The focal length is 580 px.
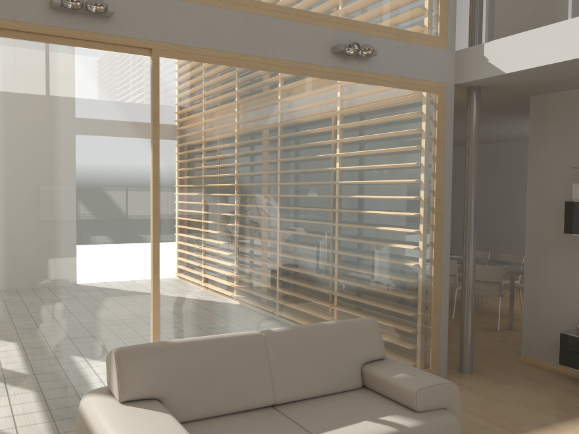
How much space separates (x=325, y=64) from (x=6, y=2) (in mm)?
2249

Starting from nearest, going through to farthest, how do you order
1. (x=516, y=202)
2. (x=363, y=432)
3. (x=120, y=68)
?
(x=363, y=432) < (x=120, y=68) < (x=516, y=202)

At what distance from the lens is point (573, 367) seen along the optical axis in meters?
5.14

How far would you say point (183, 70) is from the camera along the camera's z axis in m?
4.06

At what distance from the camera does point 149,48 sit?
13.0 ft

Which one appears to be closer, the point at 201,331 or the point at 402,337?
the point at 201,331

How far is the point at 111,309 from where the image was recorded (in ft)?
12.8

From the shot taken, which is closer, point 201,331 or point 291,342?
point 291,342

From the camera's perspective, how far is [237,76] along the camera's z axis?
4.26 meters

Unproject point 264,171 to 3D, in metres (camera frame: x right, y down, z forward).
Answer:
(-0.19, -0.34, 4.40)

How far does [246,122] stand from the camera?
431 cm

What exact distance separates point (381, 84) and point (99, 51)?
7.45 ft

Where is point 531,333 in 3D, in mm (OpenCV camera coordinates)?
(2468, 1182, 5874)

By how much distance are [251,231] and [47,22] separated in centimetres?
191

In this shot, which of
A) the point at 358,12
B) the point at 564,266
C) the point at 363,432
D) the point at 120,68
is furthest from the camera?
the point at 564,266

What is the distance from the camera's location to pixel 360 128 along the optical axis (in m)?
4.82

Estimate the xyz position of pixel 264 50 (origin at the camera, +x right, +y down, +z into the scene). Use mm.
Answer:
(-187, -1237, 4355)

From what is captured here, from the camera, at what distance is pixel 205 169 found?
417 cm

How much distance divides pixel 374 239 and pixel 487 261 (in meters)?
4.08

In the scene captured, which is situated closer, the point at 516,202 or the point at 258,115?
the point at 258,115

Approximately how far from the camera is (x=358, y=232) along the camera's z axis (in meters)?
4.85

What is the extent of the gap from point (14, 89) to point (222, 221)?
1580 mm

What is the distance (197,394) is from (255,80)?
2.30m
